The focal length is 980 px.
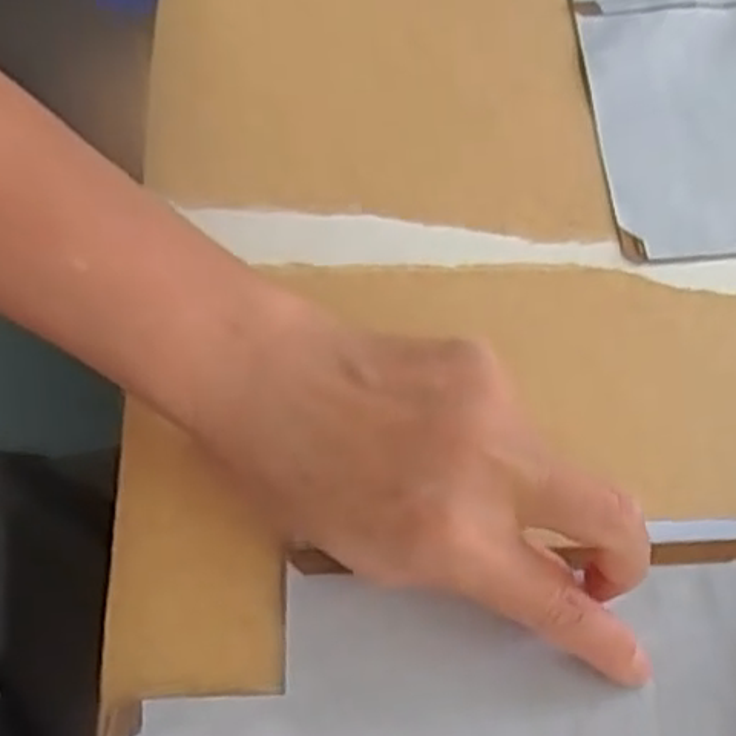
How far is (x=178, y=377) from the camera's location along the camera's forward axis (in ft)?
1.001

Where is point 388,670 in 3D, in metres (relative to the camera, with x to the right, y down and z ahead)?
(0.007, 0.099, 0.313)

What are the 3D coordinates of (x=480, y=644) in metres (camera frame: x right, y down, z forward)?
(0.038, 0.092, 0.314)

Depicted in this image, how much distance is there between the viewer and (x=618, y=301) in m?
0.372

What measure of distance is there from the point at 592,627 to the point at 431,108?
0.264m

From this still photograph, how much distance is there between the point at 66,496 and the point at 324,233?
0.635 ft

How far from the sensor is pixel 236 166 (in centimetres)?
48.1

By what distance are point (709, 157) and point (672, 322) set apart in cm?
7.7

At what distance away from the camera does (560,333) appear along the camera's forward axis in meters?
0.370

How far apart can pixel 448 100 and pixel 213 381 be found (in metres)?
0.215

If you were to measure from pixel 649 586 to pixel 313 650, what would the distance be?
114 millimetres

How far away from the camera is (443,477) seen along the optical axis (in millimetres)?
274

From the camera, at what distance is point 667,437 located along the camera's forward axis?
1.153 feet

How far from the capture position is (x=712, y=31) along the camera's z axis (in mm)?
425

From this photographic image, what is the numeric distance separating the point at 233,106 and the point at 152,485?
0.673 feet

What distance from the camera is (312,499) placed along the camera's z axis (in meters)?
0.292

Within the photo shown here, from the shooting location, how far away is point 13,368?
133.2cm

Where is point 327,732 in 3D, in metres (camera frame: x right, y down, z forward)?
(-0.012, 0.117, 0.307)
